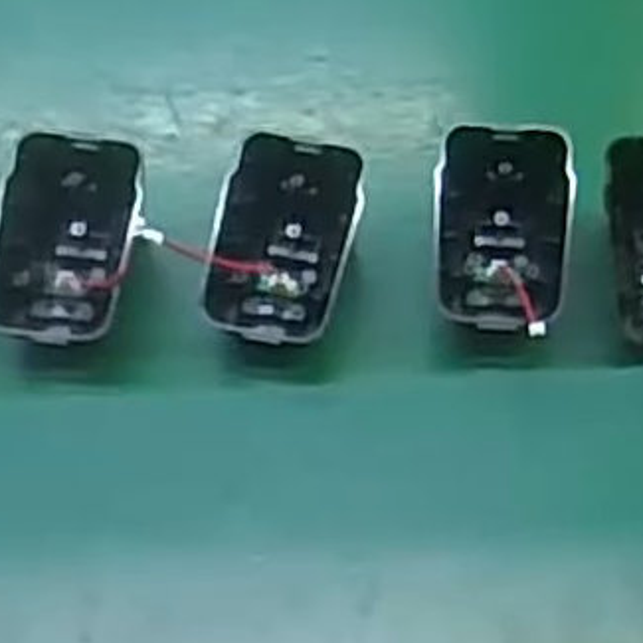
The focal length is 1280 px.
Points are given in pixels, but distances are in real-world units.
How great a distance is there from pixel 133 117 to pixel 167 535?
6.96 inches

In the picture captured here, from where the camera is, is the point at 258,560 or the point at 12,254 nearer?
the point at 258,560

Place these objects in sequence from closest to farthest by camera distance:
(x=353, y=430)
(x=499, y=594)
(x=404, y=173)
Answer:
(x=499, y=594) → (x=353, y=430) → (x=404, y=173)

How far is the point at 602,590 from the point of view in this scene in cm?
36.7

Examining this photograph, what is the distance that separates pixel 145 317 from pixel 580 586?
17.8 centimetres

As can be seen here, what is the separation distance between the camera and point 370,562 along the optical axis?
0.379m

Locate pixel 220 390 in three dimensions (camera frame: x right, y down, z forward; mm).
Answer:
(-33, 23, 425)

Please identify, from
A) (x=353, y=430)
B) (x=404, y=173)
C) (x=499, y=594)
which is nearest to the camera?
(x=499, y=594)

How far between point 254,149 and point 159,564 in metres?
0.140

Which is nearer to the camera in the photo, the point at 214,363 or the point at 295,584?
the point at 295,584

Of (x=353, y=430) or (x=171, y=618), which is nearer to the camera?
(x=171, y=618)

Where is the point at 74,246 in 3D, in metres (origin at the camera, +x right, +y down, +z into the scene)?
(-0.082, -0.025, 0.438)

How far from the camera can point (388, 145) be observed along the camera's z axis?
1.582 feet

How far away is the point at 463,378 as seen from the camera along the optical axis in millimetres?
427

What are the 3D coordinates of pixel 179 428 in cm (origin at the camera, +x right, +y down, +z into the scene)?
(-4.5, 3.4, 41.2)

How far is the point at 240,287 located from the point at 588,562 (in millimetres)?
143

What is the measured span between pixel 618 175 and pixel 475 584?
0.145 m

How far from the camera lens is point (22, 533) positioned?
1.284ft

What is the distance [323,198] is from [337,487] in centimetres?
9.8

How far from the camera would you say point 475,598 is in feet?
1.205

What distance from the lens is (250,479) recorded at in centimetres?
39.8

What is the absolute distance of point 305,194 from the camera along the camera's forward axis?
1.423ft

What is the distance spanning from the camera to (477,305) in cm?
42.3
